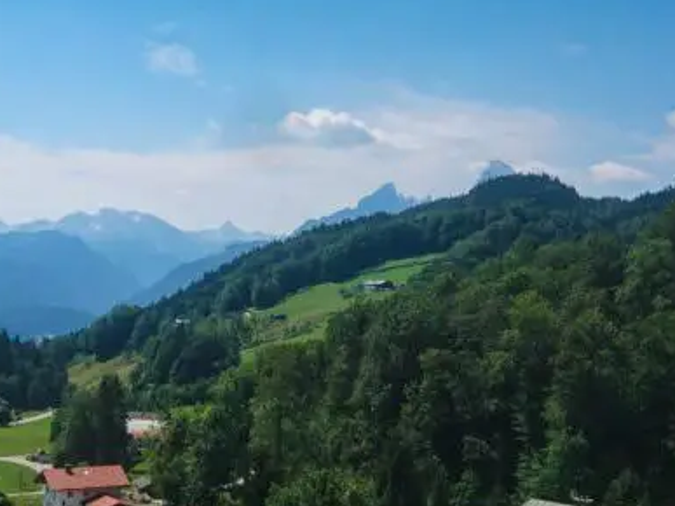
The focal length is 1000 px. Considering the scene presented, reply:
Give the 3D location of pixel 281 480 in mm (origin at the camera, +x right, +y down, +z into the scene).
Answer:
(-4468, 17319, 77553)

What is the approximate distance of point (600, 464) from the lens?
82673 mm

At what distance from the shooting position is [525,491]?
268ft

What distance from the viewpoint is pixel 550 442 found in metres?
83.1

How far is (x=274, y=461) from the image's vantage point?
81080mm

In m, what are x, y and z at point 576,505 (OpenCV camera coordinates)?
(15.97, 16.98, 71.03)

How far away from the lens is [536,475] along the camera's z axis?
81.6 m

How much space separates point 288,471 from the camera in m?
80.5

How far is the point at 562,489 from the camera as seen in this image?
258 feet

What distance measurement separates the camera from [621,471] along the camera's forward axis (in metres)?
79.9

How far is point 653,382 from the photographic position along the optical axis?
83.6 meters
